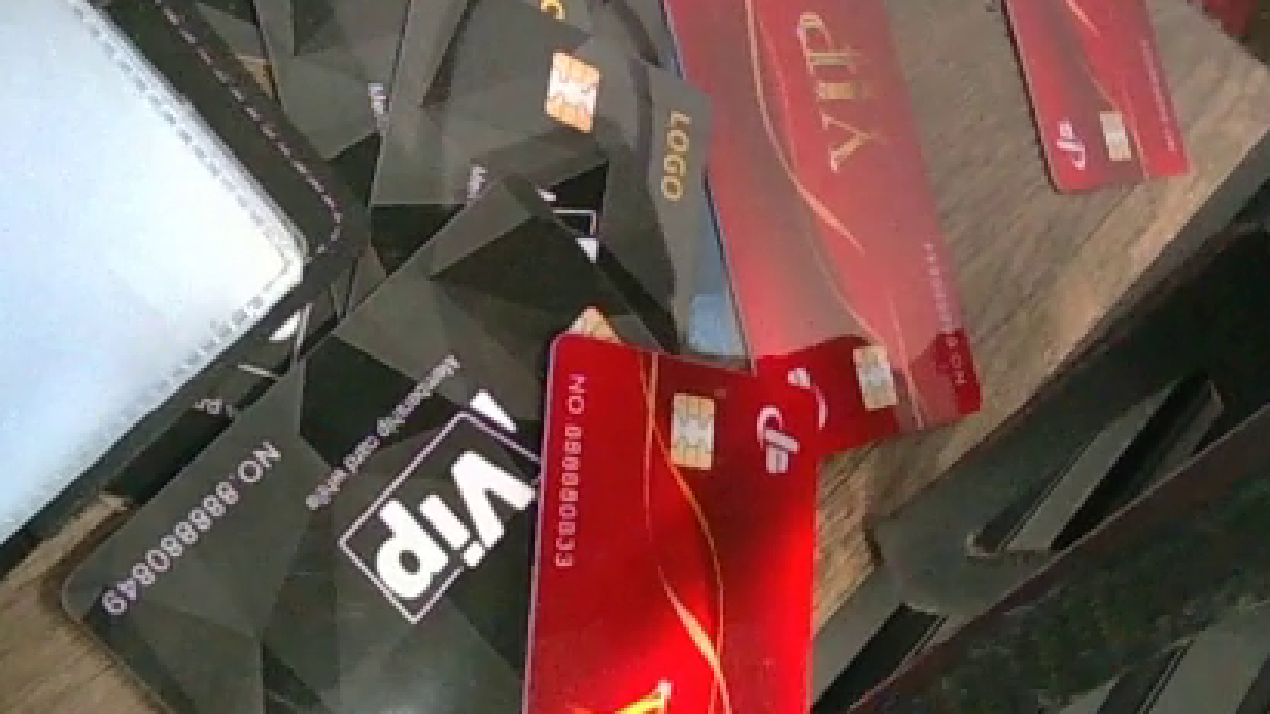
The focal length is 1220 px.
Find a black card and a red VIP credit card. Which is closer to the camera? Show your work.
Black card: pixel (313, 595), depth ≈ 14.9 cm
Red VIP credit card: pixel (1104, 109), depth ≈ 26.6 cm
Depths: 14.9 < 26.6
Closer: black card
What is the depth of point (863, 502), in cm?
20.7
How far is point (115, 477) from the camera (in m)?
0.14
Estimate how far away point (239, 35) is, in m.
0.16
